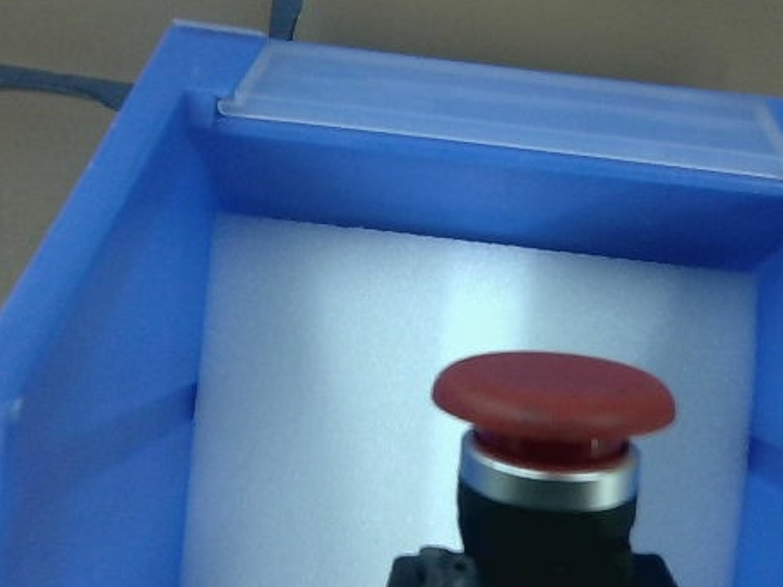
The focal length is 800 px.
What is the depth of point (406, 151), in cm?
21.2
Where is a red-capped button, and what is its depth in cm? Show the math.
Position in the image: (538, 406)
Edge pixels: (434, 395), (670, 422)
Size in the image = sqrt((670 - 434)^2 + (422 - 395)^2) = 238 px
Real size: about 4.1 cm
Distance from the camera = focal length * real size / size in the image = 800 * 4.1 / 238 = 13.8 cm
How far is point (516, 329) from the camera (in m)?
0.258
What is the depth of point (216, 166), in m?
0.226
